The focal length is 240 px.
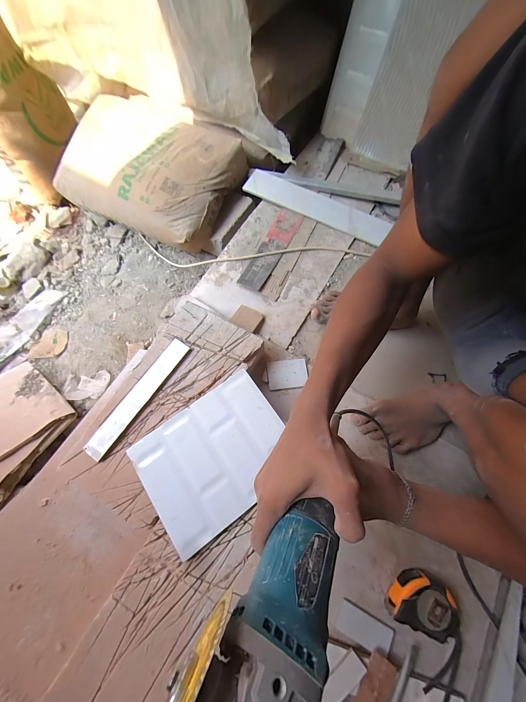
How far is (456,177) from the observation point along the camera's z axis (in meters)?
0.199

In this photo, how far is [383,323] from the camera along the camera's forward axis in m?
0.323

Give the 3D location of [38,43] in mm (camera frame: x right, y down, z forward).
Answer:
(-628, -860, 676)

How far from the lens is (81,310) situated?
795mm

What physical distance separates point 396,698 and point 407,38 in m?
1.270

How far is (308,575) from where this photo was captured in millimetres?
188

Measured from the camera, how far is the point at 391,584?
42.2cm

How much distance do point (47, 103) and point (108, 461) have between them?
3.906 feet

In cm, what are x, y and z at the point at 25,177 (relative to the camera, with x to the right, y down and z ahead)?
(-86.8, -63.2, 88.1)

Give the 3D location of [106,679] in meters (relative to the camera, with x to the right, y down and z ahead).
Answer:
(-0.216, 0.453, 0.334)

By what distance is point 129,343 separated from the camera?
708 mm

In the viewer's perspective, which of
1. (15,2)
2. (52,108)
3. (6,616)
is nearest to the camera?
(6,616)

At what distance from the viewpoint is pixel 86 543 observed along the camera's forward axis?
0.442m

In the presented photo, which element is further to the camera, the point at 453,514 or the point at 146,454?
the point at 146,454

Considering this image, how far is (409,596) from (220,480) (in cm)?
35.2

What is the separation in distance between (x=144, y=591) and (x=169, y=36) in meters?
1.138

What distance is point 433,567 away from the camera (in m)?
0.426

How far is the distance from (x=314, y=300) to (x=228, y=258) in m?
0.258

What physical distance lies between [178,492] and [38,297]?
88.3 cm

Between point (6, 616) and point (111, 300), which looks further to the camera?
point (111, 300)

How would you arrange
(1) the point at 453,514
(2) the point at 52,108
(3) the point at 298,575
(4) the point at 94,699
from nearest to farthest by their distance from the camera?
1. (3) the point at 298,575
2. (1) the point at 453,514
3. (4) the point at 94,699
4. (2) the point at 52,108

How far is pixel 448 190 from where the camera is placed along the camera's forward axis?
0.210 m
